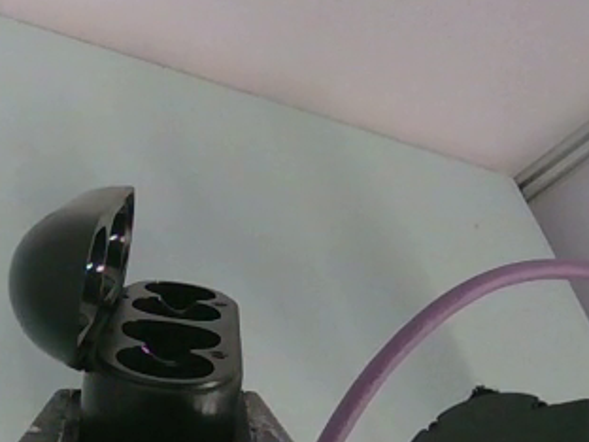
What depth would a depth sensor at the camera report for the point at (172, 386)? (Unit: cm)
The point at (172, 386) sits about 11.2 centimeters away.
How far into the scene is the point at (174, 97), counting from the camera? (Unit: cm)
About 68.5 centimeters from the camera.
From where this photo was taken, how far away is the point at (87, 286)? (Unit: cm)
Somewhere near 11.7 centimeters.
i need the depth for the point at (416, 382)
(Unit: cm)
The camera is 66.7 centimeters from the point at (416, 382).
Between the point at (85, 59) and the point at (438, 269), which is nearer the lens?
The point at (85, 59) is nearer.
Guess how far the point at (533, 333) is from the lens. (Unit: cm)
Around 84.9 centimeters.
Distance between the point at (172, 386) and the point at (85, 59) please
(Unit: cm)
Somewhere around 56.4 centimeters.
